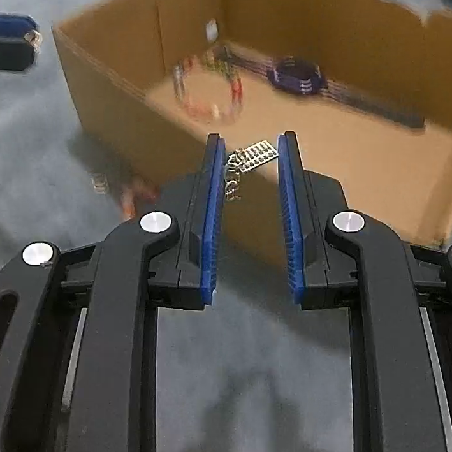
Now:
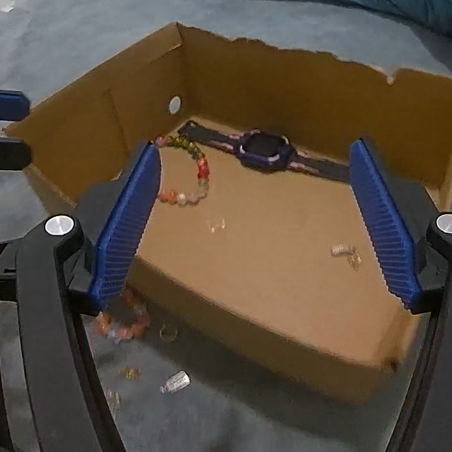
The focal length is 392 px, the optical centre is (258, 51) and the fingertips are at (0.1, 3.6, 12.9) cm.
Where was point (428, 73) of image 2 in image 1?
out of view
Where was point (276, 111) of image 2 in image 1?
[311, 43]
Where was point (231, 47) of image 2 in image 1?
out of view
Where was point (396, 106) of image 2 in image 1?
[425, 49]
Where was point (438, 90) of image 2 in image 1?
out of view
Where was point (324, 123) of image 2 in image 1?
[355, 57]
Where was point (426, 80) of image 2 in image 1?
out of view
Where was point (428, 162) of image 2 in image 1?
[449, 103]
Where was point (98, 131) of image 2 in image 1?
[140, 42]
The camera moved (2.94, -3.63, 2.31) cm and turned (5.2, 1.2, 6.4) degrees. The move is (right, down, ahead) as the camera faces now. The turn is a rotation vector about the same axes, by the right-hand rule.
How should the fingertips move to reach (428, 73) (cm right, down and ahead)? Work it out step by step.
In image 1: out of view, so can't triangulate
Depth by eye ≈ 27.5 cm
Right of the camera ≈ 12.9 cm
Down from the camera ≈ 1.7 cm
Offset = (right, down, depth) − fingertips = (12.9, 1.7, 27.5) − (0.1, 3.6, 12.9) = (12.8, -1.9, 14.6) cm
Between the fingers? no
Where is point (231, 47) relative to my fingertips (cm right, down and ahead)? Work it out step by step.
In image 1: out of view, so can't triangulate
Depth by eye ≈ 37.2 cm
Right of the camera = (x − centre x) × depth ÷ focal length = (231 − 258) × 37.2 ÷ 392 = -2.6 cm
Down from the camera = (y − centre y) × depth ÷ focal length = (47 − 51) × 37.2 ÷ 392 = -0.4 cm
Offset = (right, down, depth) − fingertips = (-2.6, -0.4, 37.2) − (0.1, 3.6, 12.9) = (-2.7, -4.0, 24.3) cm
Between the fingers? no
